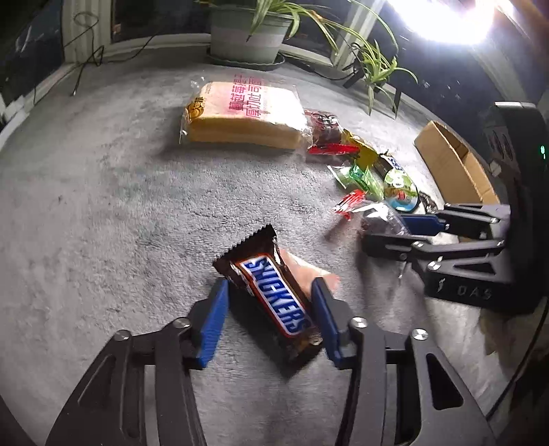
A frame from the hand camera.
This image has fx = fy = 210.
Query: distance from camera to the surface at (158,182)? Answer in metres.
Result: 0.149m
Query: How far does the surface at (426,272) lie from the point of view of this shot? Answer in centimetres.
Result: 8.6cm
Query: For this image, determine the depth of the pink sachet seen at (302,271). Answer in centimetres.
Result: 13.8cm
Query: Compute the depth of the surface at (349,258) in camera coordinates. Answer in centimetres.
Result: 15.5cm
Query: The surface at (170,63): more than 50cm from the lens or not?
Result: no
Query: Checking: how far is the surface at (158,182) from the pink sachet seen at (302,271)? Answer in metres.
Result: 0.129m
